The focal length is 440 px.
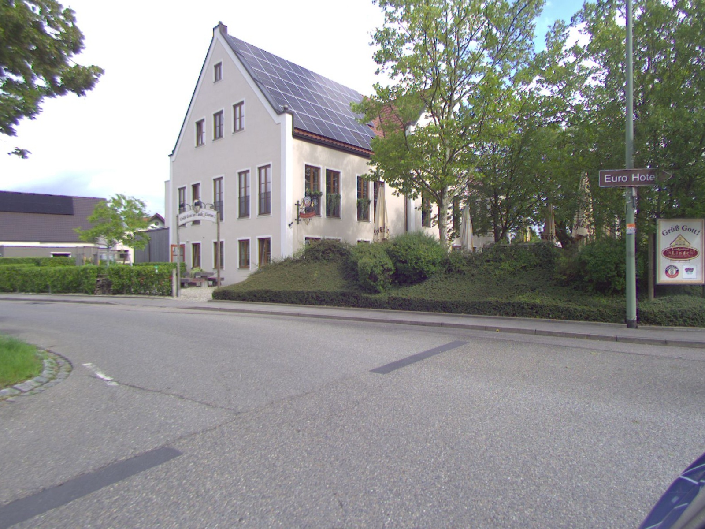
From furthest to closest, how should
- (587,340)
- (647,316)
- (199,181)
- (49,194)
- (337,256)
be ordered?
(49,194) → (199,181) → (337,256) → (647,316) → (587,340)

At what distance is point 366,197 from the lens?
24332mm

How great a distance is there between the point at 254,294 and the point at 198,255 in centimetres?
1299

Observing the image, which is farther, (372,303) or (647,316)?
(372,303)

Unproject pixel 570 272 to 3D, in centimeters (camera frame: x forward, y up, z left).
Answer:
(1099, -18, -540)

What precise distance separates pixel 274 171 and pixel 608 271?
49.5ft

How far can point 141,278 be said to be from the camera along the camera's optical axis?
17678 mm

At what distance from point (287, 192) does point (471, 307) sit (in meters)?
11.8

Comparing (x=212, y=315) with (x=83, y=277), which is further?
(x=83, y=277)

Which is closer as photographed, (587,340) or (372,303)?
(587,340)

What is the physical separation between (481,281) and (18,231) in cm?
4354

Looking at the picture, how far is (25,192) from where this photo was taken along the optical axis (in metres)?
44.0

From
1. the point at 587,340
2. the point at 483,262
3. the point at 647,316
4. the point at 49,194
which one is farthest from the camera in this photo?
the point at 49,194

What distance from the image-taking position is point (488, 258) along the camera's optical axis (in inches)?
479

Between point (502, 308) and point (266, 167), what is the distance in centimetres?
1669

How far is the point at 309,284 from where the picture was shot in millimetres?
13626

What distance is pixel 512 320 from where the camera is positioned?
10.2 metres

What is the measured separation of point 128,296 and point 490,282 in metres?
13.9

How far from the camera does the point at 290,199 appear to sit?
20397 mm

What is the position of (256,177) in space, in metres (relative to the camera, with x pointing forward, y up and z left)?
(21.74, 4.19, 4.81)

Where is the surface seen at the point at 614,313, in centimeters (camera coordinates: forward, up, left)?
(965, -102, -567)

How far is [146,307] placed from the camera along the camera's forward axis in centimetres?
1445

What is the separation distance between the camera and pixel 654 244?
968 centimetres
